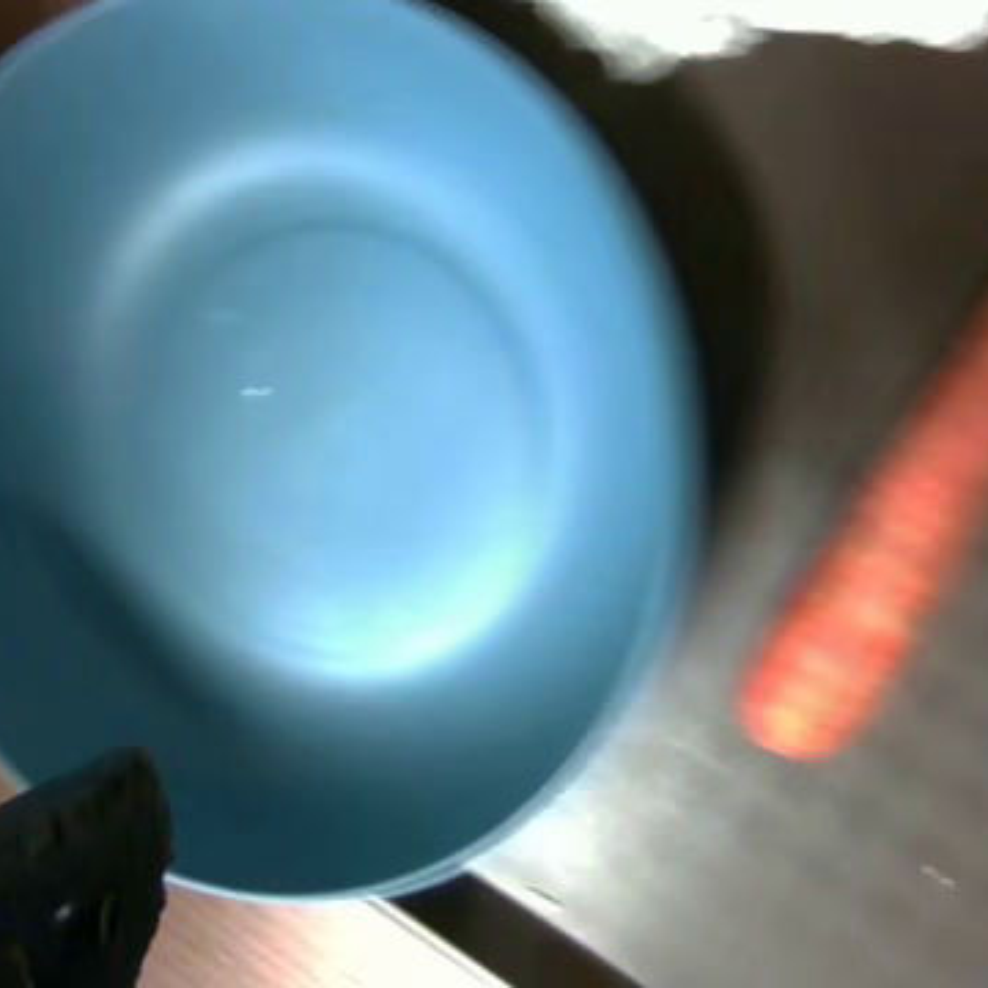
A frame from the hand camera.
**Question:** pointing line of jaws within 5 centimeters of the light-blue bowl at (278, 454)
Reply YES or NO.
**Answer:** NO

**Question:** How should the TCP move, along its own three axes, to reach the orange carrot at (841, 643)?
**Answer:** right by 55 millimeters, down by 38 millimeters and forward by 88 millimeters

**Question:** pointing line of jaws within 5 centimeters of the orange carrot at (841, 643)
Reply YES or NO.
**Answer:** NO

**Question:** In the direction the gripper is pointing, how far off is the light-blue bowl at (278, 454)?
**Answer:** 151 millimeters

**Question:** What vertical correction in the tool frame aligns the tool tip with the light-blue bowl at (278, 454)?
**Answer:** down by 20 millimeters

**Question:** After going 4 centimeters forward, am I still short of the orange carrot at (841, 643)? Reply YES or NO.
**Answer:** YES

